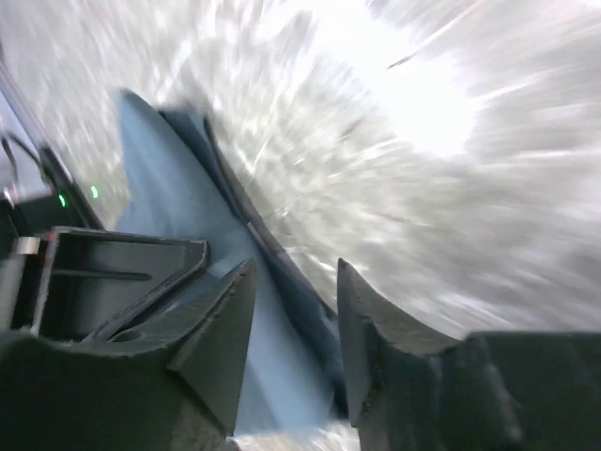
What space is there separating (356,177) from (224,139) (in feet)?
0.331

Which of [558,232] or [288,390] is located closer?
[558,232]

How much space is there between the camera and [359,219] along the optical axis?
183mm

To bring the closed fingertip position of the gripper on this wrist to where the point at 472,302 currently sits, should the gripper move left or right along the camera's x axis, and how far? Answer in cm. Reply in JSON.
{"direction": "right", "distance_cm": 7.5}

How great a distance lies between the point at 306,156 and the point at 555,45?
11.3 cm

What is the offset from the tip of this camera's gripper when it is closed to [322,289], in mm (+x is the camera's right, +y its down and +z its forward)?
(14, 21, 72)

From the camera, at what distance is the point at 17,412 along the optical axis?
34mm

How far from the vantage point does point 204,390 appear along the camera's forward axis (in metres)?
0.078

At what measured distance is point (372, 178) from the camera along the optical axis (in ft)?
0.555

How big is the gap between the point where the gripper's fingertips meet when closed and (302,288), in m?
0.086

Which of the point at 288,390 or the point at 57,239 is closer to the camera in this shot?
the point at 57,239

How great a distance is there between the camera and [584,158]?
11.3 cm

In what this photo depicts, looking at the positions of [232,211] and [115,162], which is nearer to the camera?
[232,211]

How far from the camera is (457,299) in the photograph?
16.1 cm

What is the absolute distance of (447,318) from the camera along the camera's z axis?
0.553ft

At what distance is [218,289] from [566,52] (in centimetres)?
12.5

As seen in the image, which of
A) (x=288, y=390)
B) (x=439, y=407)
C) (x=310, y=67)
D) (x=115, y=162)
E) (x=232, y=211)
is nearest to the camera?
(x=439, y=407)

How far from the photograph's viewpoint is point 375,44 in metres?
0.146

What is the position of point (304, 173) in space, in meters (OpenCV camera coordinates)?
(-0.002, -0.027, 0.197)

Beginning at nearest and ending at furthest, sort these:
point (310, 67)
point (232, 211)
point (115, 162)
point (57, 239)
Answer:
point (310, 67) < point (57, 239) < point (232, 211) < point (115, 162)

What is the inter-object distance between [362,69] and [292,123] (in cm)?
5.0

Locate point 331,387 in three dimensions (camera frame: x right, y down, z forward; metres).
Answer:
(0.014, 0.099, 0.223)

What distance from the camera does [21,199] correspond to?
47.2 cm

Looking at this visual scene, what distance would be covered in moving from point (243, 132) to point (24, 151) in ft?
1.665

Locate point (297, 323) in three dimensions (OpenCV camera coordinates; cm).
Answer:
(-0.7, 6.5, 23.9)

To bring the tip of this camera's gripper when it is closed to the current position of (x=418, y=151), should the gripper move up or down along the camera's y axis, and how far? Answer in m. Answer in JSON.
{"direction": "up", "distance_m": 0.048}

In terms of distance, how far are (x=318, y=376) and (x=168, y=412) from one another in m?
0.175
